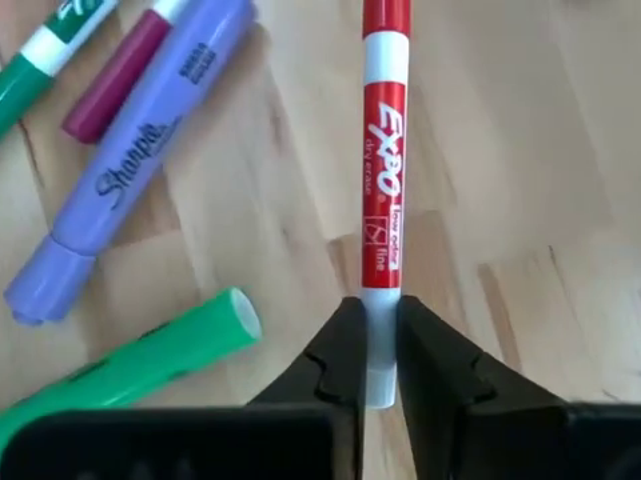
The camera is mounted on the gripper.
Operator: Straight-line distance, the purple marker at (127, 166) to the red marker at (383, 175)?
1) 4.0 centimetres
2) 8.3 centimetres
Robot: 2)
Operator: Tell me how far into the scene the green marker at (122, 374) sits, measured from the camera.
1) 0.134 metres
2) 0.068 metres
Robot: 1)
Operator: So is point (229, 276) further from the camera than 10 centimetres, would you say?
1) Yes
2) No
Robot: 1)
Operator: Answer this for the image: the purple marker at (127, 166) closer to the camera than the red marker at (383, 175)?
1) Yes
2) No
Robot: 2)
